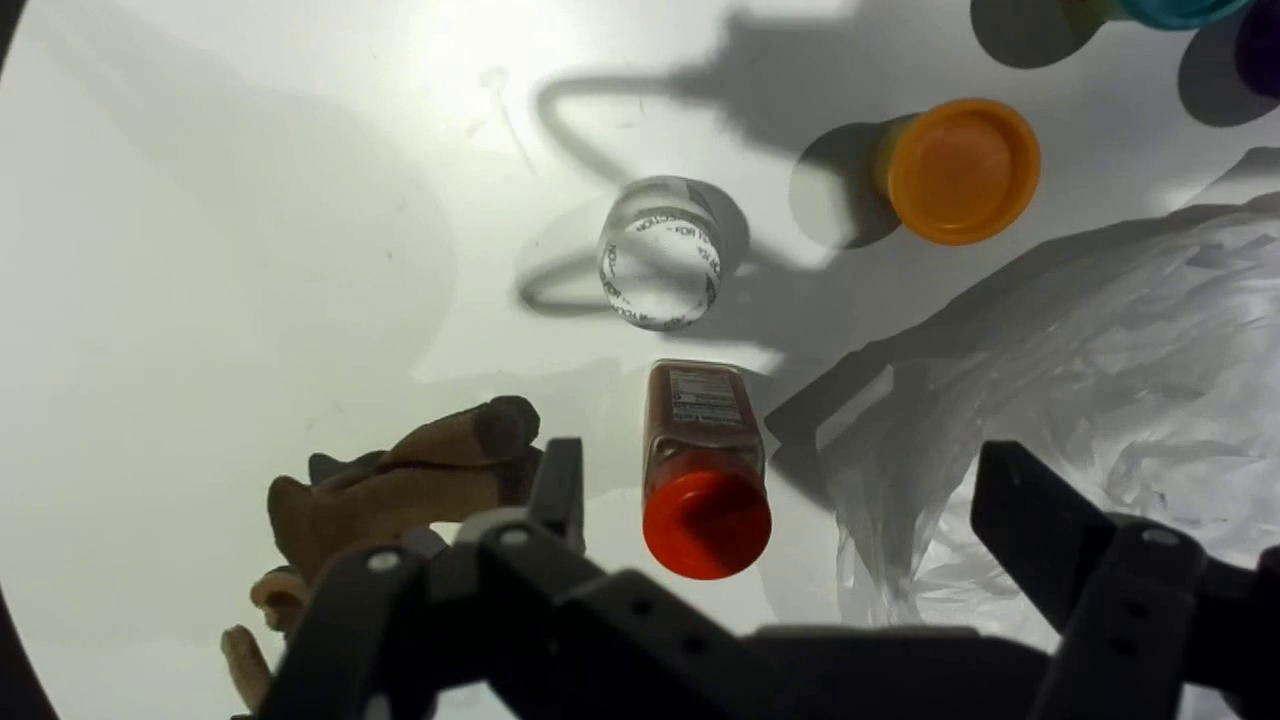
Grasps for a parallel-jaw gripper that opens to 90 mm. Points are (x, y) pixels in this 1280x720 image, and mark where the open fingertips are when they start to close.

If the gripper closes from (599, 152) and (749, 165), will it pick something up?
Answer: No

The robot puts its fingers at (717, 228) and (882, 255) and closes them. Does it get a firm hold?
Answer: No

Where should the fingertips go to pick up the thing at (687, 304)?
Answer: [[580, 257], [743, 254]]

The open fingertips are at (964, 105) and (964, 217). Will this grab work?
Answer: No

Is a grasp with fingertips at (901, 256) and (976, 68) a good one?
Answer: Yes

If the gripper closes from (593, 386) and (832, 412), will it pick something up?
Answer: No

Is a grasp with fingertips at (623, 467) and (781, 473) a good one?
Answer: Yes

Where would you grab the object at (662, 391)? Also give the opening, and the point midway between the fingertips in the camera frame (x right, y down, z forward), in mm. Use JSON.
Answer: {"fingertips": [[615, 478], [789, 481]], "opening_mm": 64, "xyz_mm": [22, 43, 272]}

